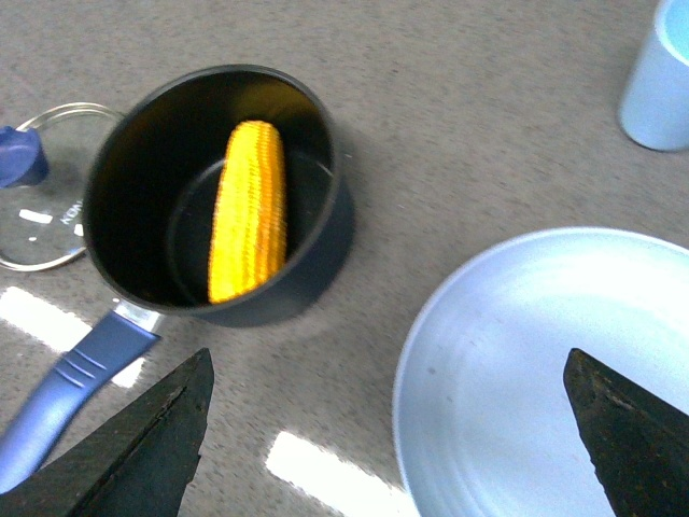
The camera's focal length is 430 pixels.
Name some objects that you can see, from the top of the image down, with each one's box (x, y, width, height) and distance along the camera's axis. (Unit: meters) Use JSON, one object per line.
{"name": "light blue cup", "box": [619, 0, 70, 151], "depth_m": 0.272}
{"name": "black pot", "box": [0, 66, 353, 427], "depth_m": 0.330}
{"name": "glass pot lid", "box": [0, 102, 123, 169], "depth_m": 0.408}
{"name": "yellow toy corn", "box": [208, 121, 78, 183], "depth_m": 0.286}
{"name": "light blue plate", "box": [394, 228, 295, 289], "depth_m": 0.257}

